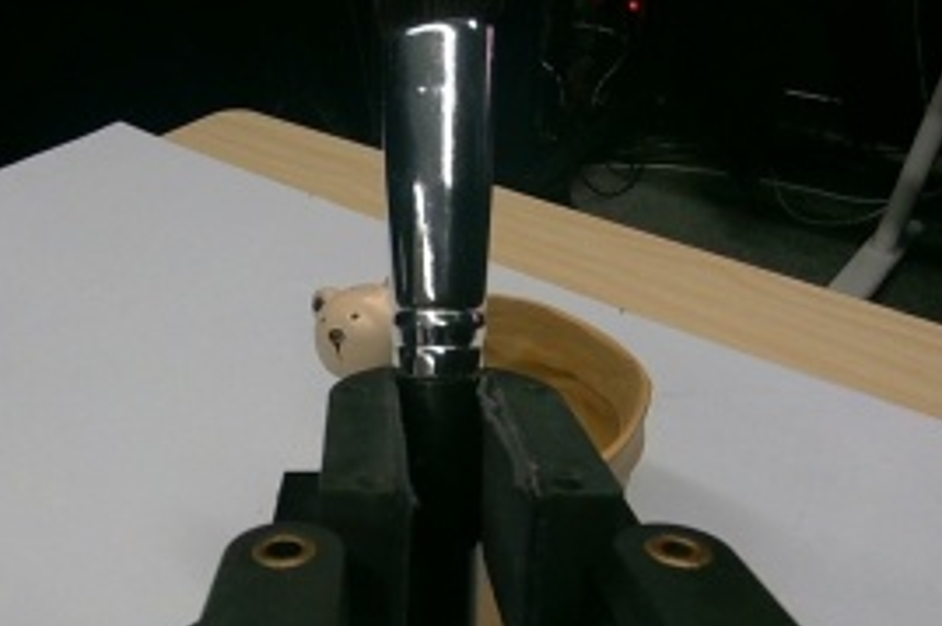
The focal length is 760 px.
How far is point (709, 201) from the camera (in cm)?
173.6
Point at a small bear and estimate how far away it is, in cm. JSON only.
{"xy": [355, 309], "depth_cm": 18.2}
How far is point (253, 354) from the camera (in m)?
0.338
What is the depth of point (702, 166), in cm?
185.9
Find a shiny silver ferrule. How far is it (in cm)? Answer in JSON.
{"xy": [439, 138], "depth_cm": 8.4}
